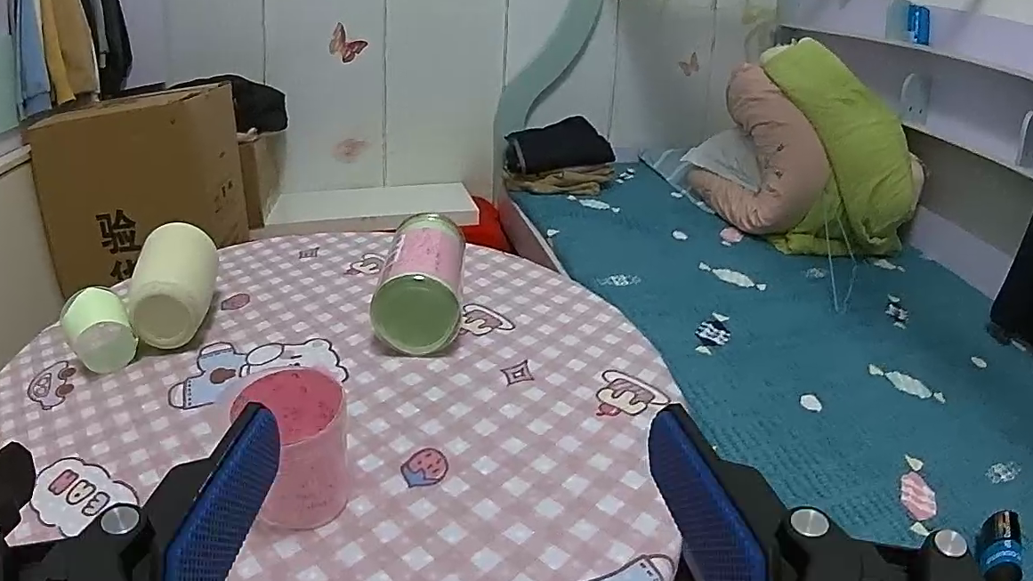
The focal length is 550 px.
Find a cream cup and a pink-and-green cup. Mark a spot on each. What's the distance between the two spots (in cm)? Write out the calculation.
Cream cup: at (174, 287), depth ≈ 39.3 cm
Pink-and-green cup: at (419, 296), depth ≈ 39.9 cm
Offset across the image ≈ 19.6 cm
Depth offset = 39.9 − 39.3 = 0.6 cm
Total distance = √(offset across the image² + depth offset²) = √(19.6² + 0.6²) = 19.6 cm
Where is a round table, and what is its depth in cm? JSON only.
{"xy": [462, 541], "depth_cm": 26.1}
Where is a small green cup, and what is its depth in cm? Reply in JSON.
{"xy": [97, 331], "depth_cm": 36.3}
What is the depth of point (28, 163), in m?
0.97
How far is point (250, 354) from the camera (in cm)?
41.5
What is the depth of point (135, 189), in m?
1.04
